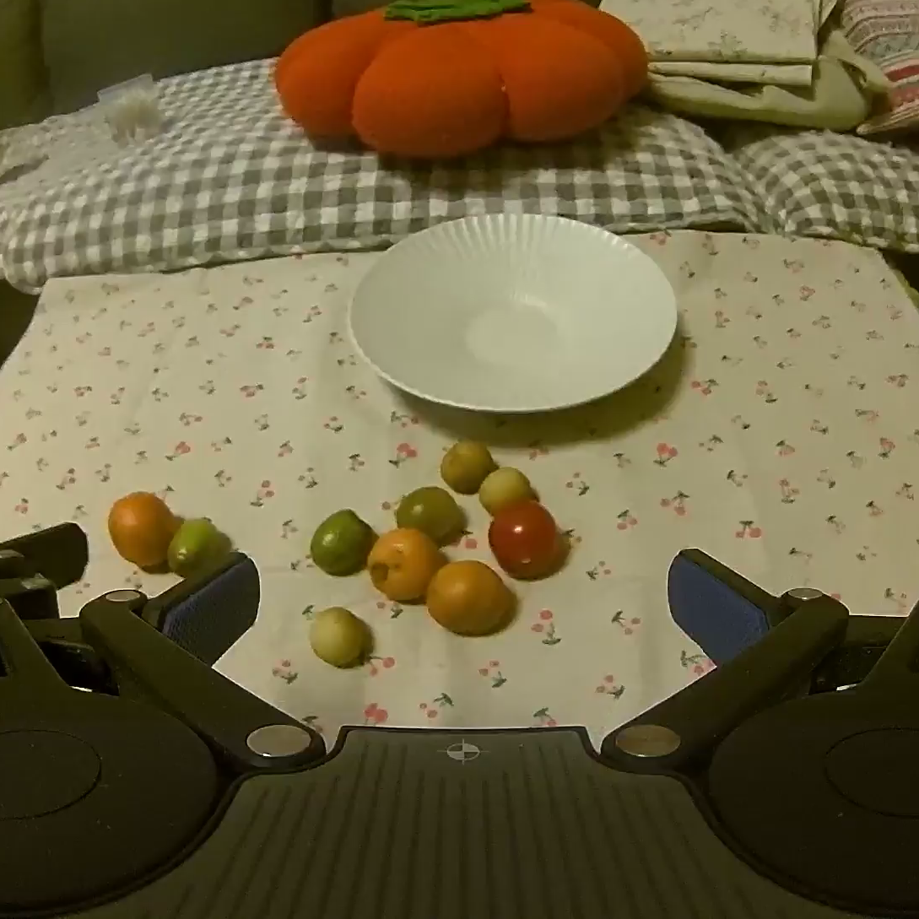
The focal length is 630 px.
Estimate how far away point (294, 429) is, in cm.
38.5
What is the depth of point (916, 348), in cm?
38.8
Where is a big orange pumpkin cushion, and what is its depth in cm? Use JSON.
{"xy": [424, 75], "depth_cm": 45.9}
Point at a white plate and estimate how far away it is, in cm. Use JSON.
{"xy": [485, 311], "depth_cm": 45.0}
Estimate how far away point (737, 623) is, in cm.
9.9
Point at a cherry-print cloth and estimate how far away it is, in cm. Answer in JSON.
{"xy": [808, 440], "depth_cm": 35.1}
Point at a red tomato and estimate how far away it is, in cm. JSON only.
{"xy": [522, 536], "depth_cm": 29.4}
